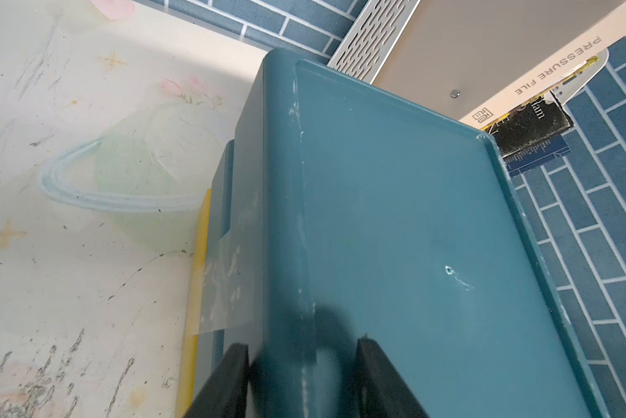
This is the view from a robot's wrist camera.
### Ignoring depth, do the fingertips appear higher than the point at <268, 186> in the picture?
No.

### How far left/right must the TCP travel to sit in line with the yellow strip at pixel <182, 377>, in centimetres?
The lateral shift required before the jaws line up with the yellow strip at pixel <182, 377> is 10.5 cm left.

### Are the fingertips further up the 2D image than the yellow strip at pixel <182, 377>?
Yes.

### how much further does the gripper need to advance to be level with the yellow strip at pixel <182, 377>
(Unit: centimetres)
The gripper's remaining advance to be level with the yellow strip at pixel <182, 377> is 8.5 cm.

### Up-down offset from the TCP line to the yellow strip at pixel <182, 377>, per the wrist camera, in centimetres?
According to the wrist camera, the yellow strip at pixel <182, 377> sits relative to the claw's center line at 16.3 cm down.

